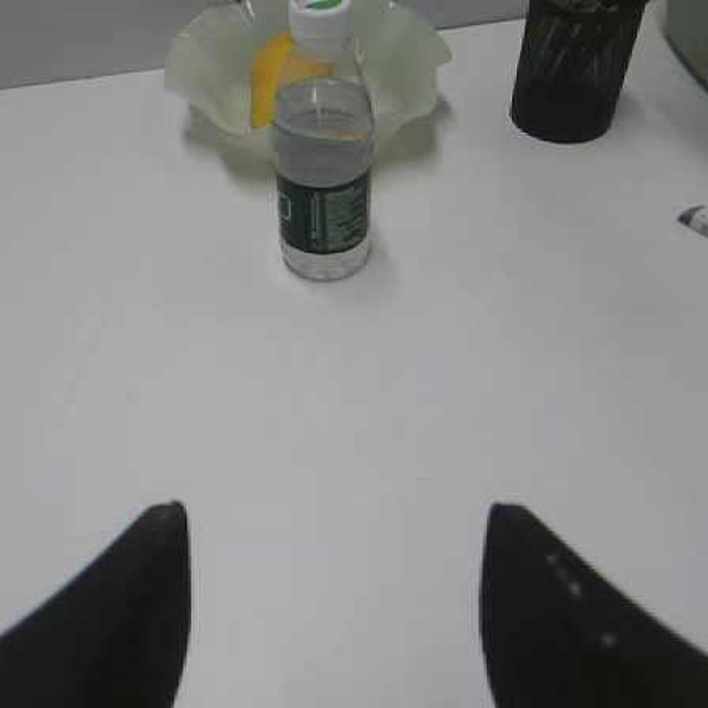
claw tip to the bottle seen at x=321, y=103 distance: 34.1 cm.
